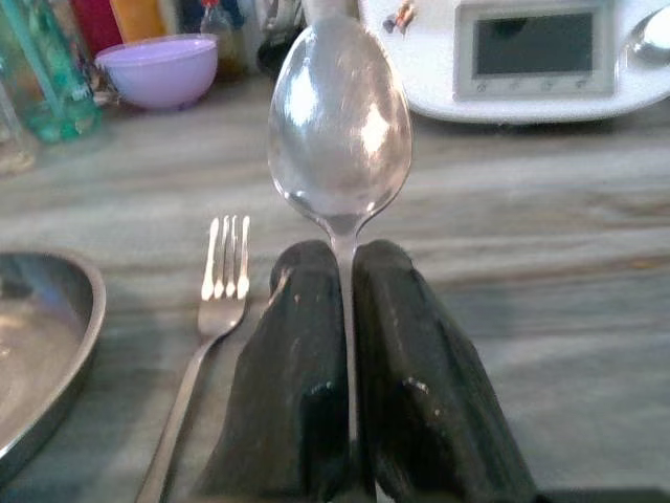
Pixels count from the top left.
in the picture how much farther away point (x=175, y=354) is than the shiny spoon at (x=337, y=119)
I need it in cm. Answer in a sentence.

It's 6.6 cm deeper.

Say whether point (x=98, y=95) is located less than 97 cm from the camera that shot this. Answer yes or no.

Yes

What's the distance to point (x=463, y=357) from the camera position? I need it in cm. Tell me briefly.

6.4 cm from the camera.

How far does point (x=653, y=436) lie from the point of view of this shot? I need it in cm. Answer in a sentence.

Point (x=653, y=436) sits about 14.0 cm away.

What is the direct line distance between the shiny spoon at (x=337, y=119) and point (x=419, y=24)? I need it in cm. Tell me briefly.

Best guess: 29.5 cm.

Depth reading at point (x=419, y=24)? I need it in cm. Tell me briefly.

Looks like 36.2 cm.

What is the distance between the camera and point (x=570, y=59)? I need it in cm. Tell me briefly.

Looks like 33.3 cm.

